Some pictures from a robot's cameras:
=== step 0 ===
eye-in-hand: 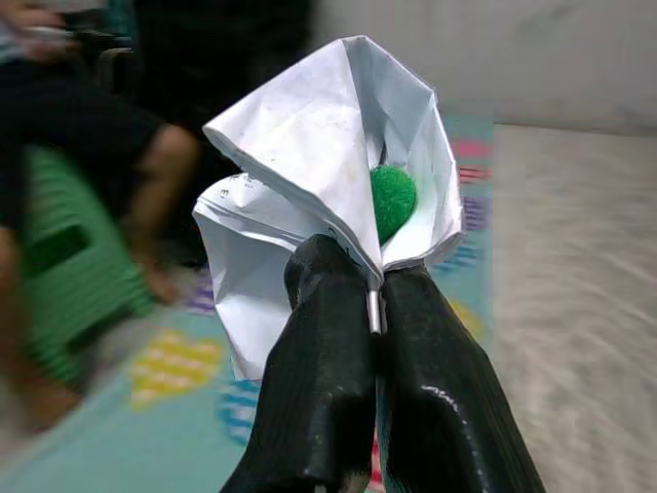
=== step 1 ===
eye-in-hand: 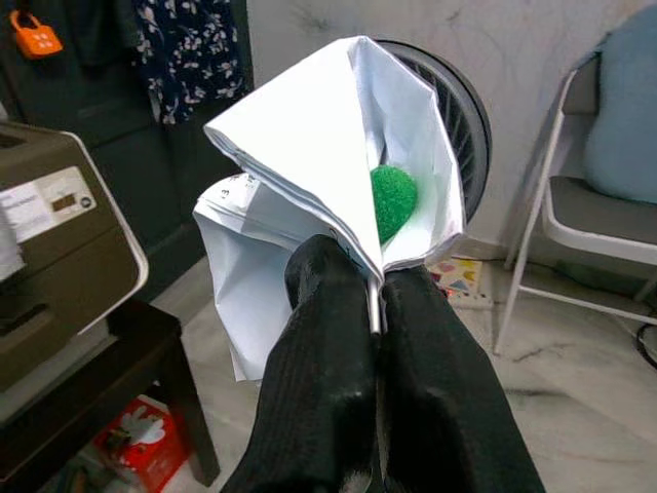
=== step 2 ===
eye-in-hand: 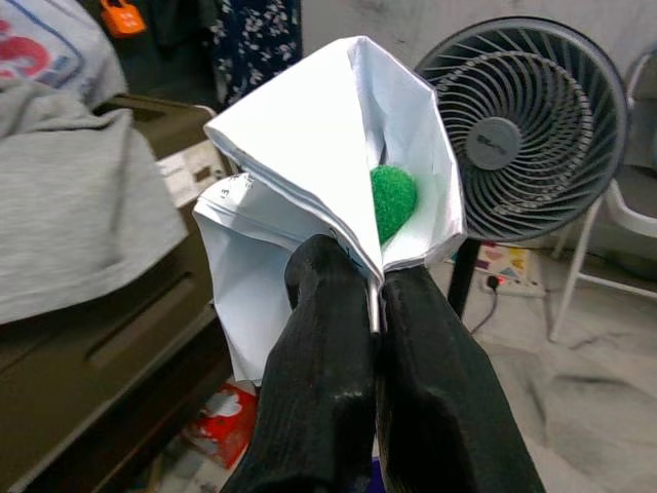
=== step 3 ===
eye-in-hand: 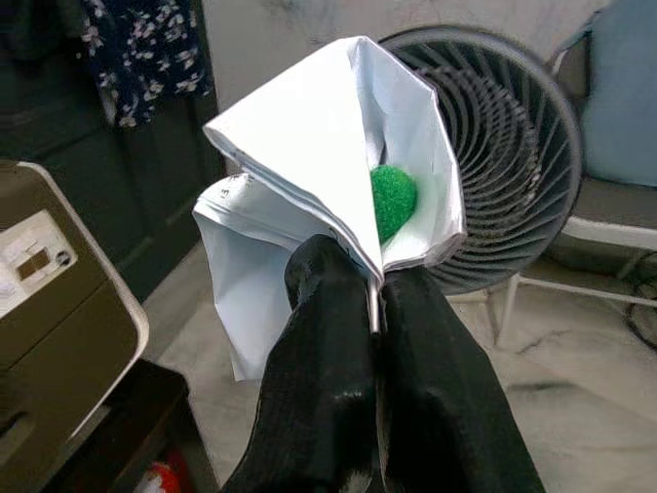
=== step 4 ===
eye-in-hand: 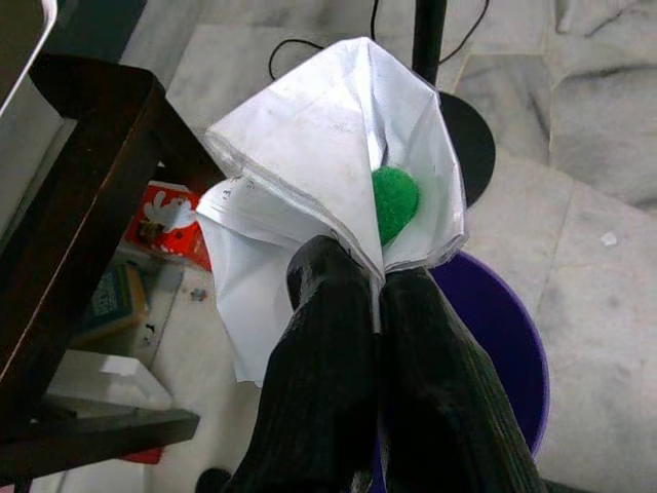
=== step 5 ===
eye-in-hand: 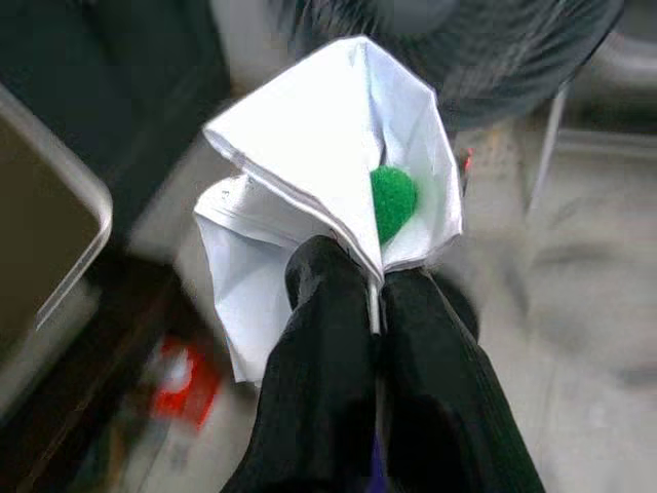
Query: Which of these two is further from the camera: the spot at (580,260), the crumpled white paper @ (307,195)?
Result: The spot at (580,260).
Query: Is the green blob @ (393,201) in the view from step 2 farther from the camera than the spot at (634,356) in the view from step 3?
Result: No.
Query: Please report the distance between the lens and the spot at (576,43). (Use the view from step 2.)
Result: 41.8 cm.
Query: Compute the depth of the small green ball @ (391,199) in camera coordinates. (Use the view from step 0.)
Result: 10.1 cm.
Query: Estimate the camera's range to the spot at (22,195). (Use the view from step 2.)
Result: 28.1 cm.
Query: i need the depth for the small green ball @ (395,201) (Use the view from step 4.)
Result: 9.8 cm.
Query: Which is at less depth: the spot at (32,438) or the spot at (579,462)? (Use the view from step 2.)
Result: The spot at (32,438).
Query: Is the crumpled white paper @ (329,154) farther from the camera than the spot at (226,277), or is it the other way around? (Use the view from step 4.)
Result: The spot at (226,277).
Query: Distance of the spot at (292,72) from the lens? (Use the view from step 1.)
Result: 10.2 cm.
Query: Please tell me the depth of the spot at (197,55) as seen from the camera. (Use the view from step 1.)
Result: 111.6 cm.
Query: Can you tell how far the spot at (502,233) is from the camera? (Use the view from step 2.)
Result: 51.3 cm.
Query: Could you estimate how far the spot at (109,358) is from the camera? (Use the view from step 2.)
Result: 35.8 cm.
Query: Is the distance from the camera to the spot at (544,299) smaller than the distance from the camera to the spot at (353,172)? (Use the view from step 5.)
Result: No.
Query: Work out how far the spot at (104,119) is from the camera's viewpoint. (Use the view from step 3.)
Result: 93.5 cm.
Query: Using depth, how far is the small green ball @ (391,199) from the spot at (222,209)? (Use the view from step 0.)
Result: 4.2 cm.
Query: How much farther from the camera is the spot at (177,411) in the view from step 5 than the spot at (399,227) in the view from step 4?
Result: 60.1 cm.
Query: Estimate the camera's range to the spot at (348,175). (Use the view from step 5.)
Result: 8.7 cm.
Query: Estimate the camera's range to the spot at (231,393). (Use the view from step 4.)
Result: 71.6 cm.
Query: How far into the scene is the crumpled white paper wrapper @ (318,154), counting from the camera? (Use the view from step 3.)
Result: 8.8 cm.
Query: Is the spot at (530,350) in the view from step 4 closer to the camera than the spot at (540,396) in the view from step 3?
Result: Yes.
